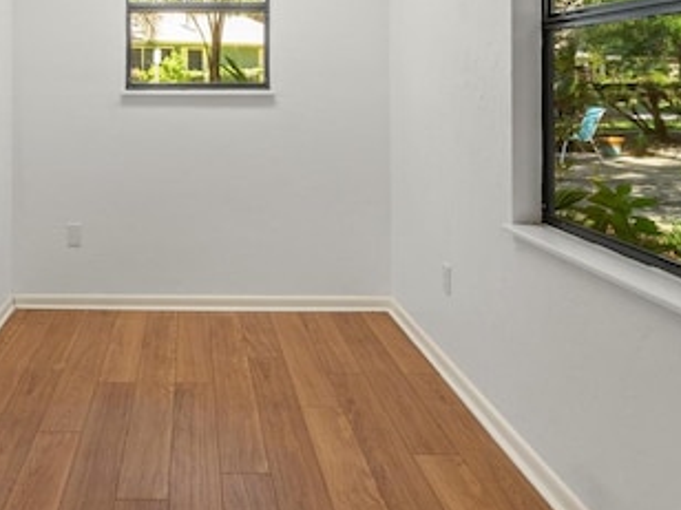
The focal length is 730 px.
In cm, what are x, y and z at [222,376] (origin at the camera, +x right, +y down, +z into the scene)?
(-54, 54, 331)

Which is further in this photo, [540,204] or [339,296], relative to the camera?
[339,296]

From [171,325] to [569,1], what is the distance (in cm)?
251

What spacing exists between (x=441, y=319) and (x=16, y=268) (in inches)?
93.3

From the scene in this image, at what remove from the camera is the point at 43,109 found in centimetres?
394

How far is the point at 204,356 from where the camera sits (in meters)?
3.54

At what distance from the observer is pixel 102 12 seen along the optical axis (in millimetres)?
3937

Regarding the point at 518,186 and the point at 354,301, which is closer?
the point at 518,186

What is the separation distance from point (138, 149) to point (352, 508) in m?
2.51

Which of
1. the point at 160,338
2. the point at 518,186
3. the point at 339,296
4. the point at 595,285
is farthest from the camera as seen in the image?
the point at 339,296

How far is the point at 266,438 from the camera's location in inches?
109

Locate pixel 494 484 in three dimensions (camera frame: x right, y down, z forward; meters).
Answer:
(0.46, 0.72, 2.57)

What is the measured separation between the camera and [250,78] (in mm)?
4221

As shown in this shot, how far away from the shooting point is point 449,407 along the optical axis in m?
3.17

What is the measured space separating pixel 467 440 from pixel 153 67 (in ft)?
8.65

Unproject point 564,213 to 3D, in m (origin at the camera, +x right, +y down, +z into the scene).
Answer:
(0.74, -0.16, 2.70)

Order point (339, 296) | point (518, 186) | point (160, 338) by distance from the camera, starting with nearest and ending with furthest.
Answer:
point (518, 186) < point (160, 338) < point (339, 296)

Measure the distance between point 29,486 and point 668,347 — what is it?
6.04ft

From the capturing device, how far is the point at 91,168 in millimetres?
4047

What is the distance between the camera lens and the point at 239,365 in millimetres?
3458

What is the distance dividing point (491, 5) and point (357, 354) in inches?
68.4

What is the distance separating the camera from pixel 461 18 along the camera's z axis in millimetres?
3182
